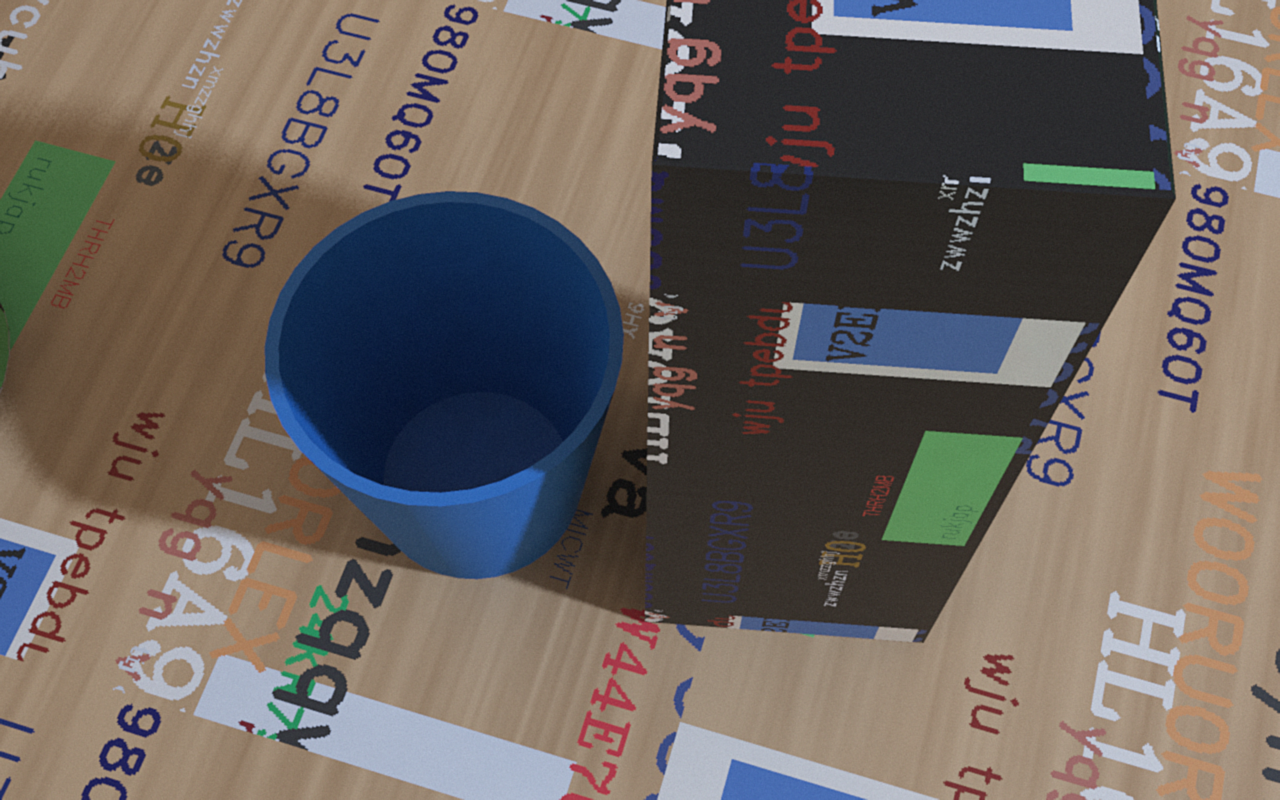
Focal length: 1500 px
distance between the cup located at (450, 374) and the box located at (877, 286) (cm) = 18.8
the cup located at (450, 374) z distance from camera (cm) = 39.1
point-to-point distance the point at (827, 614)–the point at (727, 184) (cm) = 17.8
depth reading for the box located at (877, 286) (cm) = 22.3
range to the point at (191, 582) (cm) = 37.9
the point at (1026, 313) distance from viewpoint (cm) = 22.7
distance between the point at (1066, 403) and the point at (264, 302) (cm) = 22.1
